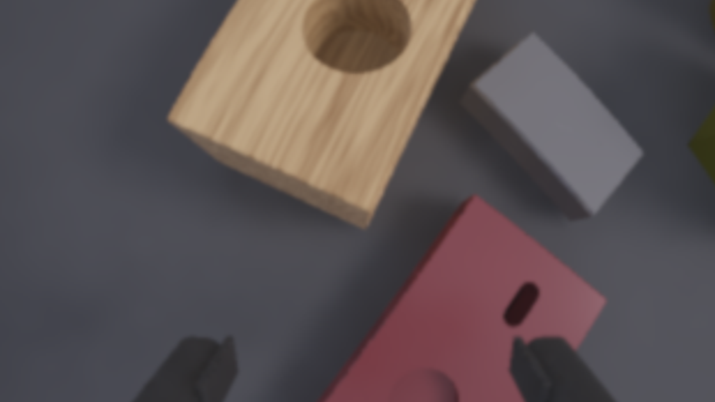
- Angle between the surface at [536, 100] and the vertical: 90°
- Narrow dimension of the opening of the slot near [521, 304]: 0.8 centimeters
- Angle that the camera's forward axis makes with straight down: 8°
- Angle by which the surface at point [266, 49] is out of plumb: 90°
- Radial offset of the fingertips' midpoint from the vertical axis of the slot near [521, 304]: 5.3 centimeters
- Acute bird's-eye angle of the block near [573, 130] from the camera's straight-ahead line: 46°
